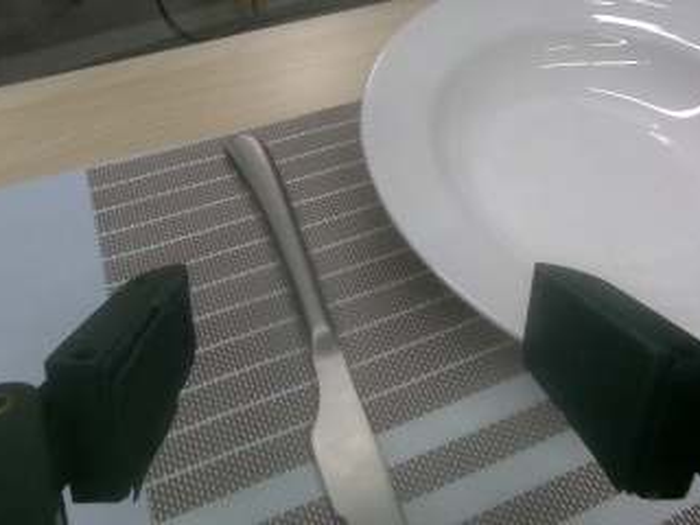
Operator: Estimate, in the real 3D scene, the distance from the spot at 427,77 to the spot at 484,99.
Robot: ~34 millimetres
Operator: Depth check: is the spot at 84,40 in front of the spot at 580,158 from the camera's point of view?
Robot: nope
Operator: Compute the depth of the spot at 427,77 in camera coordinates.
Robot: Roughly 209 millimetres from the viewpoint.
